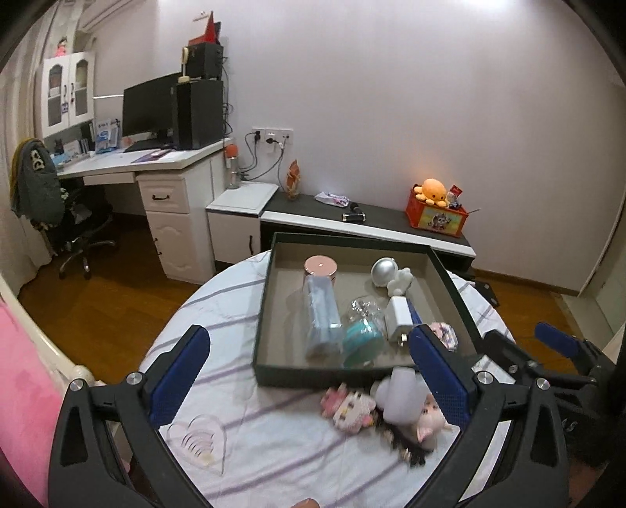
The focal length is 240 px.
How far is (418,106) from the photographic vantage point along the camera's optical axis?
1.034 m

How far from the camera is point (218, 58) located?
2.913ft

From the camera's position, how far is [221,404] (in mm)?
210

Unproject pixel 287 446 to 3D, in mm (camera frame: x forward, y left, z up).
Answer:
(183, 19, -187)

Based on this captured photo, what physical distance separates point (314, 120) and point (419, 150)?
2.036ft

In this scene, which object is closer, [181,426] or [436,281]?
[181,426]

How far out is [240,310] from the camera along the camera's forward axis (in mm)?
320

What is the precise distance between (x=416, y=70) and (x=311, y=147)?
784 millimetres

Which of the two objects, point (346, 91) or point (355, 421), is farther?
point (346, 91)

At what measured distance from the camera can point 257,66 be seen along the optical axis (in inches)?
39.85

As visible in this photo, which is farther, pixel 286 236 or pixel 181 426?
pixel 286 236

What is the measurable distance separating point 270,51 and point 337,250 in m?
1.272

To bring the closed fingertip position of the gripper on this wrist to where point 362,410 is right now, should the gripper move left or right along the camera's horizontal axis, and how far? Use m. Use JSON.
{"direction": "right", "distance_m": 0.055}

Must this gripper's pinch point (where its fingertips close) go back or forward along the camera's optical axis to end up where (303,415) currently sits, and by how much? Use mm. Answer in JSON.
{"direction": "forward", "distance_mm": 83}

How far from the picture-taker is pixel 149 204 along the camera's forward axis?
99.6 cm

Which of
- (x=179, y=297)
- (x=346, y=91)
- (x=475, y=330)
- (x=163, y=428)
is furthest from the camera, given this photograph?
(x=179, y=297)

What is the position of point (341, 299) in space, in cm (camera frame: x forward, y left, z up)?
(35.5, -5.1, -6.3)

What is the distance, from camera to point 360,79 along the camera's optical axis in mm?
1007

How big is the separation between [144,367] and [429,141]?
151.1 centimetres

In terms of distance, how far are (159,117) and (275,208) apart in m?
0.952

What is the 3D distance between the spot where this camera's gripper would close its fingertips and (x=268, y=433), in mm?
160

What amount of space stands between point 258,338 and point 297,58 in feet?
4.500

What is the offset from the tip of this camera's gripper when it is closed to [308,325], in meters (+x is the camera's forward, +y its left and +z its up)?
(0.143, -0.002, -0.045)

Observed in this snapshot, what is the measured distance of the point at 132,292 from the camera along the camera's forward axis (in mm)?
1168

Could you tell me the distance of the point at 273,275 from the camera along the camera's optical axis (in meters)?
0.377

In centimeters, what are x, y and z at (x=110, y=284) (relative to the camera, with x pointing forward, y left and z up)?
(117.6, 127.7, -17.7)

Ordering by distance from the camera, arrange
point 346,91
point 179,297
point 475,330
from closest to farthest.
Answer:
point 475,330
point 346,91
point 179,297
